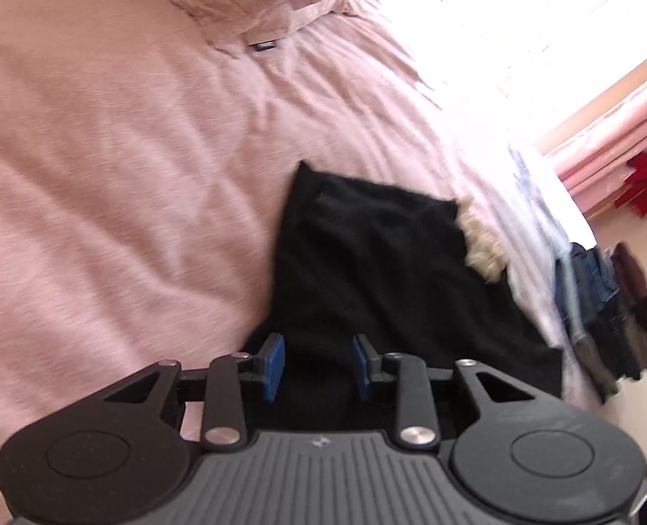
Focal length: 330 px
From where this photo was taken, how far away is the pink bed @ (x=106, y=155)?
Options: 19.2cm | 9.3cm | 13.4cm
19.2cm
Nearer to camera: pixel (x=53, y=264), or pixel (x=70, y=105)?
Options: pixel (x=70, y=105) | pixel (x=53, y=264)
pixel (x=53, y=264)
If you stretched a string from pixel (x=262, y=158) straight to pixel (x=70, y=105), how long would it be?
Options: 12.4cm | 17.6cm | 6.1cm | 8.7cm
17.6cm
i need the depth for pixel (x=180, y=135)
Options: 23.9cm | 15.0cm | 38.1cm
23.9cm
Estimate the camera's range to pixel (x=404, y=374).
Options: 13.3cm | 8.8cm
8.8cm
